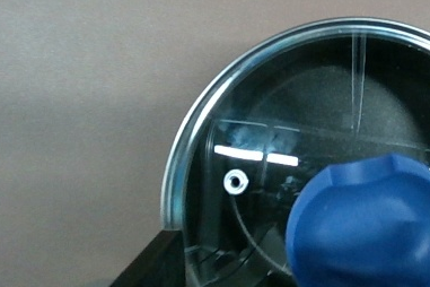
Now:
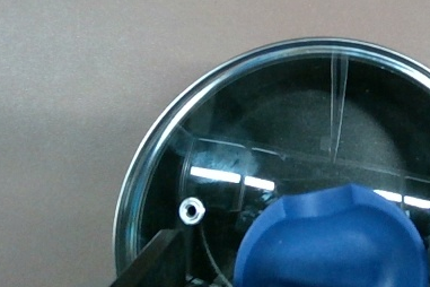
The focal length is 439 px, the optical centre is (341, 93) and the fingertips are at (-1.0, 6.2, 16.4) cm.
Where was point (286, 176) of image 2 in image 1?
[312, 150]
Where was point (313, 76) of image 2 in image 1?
[334, 52]
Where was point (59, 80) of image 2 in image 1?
[89, 62]
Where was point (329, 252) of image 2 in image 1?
[371, 216]
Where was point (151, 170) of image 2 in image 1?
[194, 145]
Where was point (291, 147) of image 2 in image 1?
[315, 124]
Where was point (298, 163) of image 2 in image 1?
[322, 139]
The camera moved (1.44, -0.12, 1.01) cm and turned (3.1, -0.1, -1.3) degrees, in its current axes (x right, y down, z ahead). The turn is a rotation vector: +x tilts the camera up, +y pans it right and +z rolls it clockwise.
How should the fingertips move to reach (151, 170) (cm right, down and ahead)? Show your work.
Same point in image 1: (194, 145)
Lens distortion: small
Without the rotation = (194, 145) rotated by (-3.1, 0.1, 1.3) degrees = (192, 166)
Disparity in x = 192 - 151 = 41 px
Pixels from centre = 192 - 341 = -149 px
Depth = (focal length · move right - pixels from centre · move ahead) / disparity = (439 · 1.44 - (-149) · 1.01) / 41 = (632.16 - (-150.49)) / 41 = 782.65 / 41 = 19.1 cm
Right of the camera = (x - centre x) · depth / focal length = (151 - 341) · 19.1 / 439 = -8.3 cm
Down from the camera = (y - centre y) · depth / focal length = (170 - 93) · 19.1 / 439 = 3.4 cm
Offset = (right, down, depth) - fingertips = (-8.3, 3.4, 19.1) - (-1.0, 6.2, 16.4) = (-7.3, -2.8, 2.7) cm
Between the fingers? no
